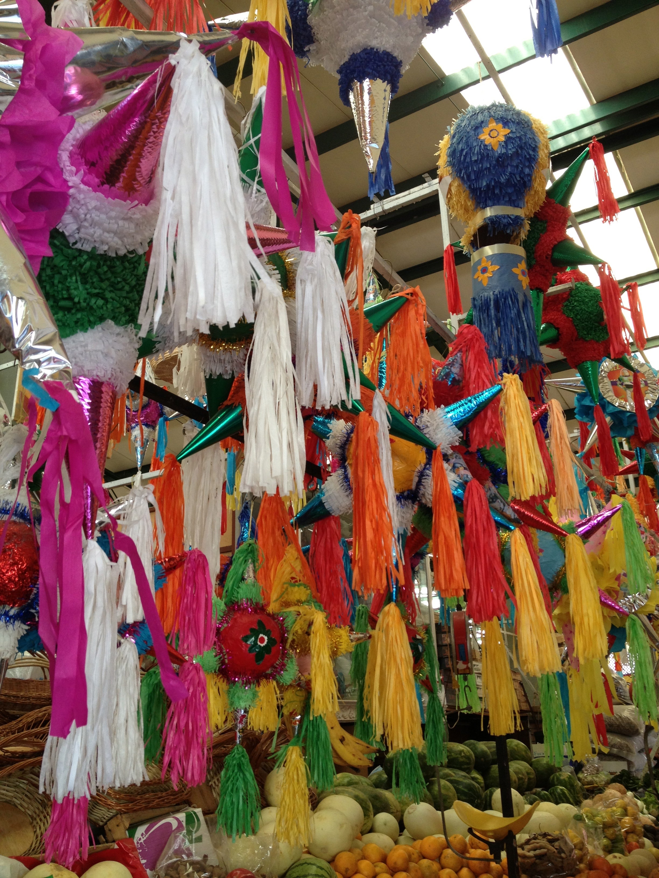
[INFO] width of the red paper tassel near x=482, y=558: 0.08 metres
[INFO] true-size winner the orange paper tassel near x=370, y=514 vs the white paper tassel near x=199, y=211: The white paper tassel
[INFO] the pink ribbon near x=300, y=132 width across: 0.08 metres
